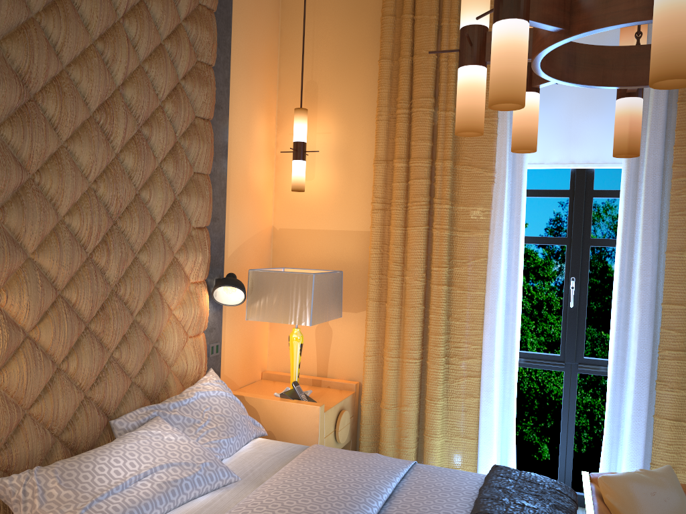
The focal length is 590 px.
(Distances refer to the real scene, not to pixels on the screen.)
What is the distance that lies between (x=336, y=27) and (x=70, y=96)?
85.2 inches

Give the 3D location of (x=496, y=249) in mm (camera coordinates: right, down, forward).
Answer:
(897, -118, 3480)

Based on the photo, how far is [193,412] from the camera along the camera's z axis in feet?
9.51

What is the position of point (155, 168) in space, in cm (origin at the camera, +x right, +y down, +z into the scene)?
(-89, -48, 283)

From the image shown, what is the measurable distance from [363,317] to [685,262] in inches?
74.6

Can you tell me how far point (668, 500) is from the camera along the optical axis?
2413 mm

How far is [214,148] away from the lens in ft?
10.9

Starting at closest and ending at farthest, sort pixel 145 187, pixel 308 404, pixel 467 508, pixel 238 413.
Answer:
pixel 467 508, pixel 145 187, pixel 238 413, pixel 308 404

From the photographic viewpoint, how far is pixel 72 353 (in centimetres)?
241

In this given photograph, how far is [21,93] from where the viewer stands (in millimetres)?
2105

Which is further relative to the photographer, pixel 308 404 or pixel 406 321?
pixel 406 321

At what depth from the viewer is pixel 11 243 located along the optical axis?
6.92ft

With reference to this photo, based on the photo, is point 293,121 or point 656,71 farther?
point 293,121

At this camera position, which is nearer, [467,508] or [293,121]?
[467,508]

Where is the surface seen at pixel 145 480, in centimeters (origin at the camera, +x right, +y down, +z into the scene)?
(-76, 81, 227)

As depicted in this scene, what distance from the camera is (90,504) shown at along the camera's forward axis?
204 cm

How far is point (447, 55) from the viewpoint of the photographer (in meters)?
3.52

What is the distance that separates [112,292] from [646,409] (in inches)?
111

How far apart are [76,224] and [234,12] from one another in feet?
6.03

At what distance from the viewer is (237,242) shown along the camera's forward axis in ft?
12.2

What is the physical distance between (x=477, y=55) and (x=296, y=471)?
1.82 m

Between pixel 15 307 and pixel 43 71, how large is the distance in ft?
2.86

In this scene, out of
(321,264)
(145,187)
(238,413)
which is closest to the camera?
(145,187)
